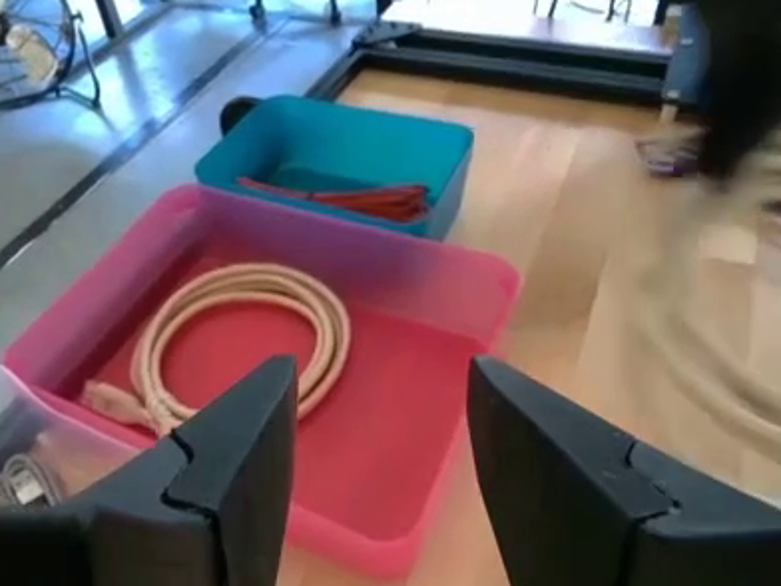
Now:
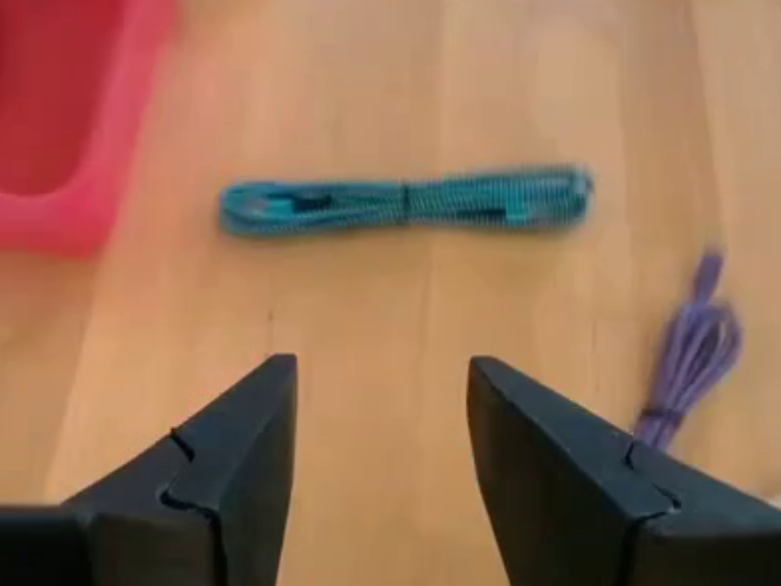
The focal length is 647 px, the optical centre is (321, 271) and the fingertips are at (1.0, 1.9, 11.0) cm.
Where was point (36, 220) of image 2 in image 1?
[373, 554]
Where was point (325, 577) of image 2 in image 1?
out of view
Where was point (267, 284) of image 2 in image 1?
out of view
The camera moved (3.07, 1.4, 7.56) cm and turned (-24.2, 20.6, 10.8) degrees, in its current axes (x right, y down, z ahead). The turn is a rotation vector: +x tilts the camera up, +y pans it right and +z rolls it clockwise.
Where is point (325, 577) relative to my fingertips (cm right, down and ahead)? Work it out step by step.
In image 1: out of view, so can't triangulate
Estimated depth ≈ 23.8 cm
Right of the camera = (x - centre x) · depth / focal length = (325 - 321) · 23.8 / 647 = 0.1 cm
Down from the camera = (y - centre y) · depth / focal length = (577 - 271) · 23.8 / 647 = 11.3 cm
Offset = (right, down, depth) - fingertips = (0.1, 11.3, 23.8) - (1.0, 1.9, 11.0) = (-0.9, 9.4, 12.8) cm
Between the fingers? no
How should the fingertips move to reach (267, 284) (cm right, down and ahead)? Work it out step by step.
In image 1: out of view, so can't triangulate
Estimated depth ≈ 27.9 cm
Right of the camera = (x - centre x) · depth / focal length = (267 - 321) · 27.9 / 647 = -2.3 cm
Down from the camera = (y - centre y) · depth / focal length = (284 - 271) · 27.9 / 647 = 0.6 cm
Offset = (right, down, depth) - fingertips = (-2.3, 0.6, 27.9) - (1.0, 1.9, 11.0) = (-3.3, -1.3, 16.9) cm
Between the fingers? no
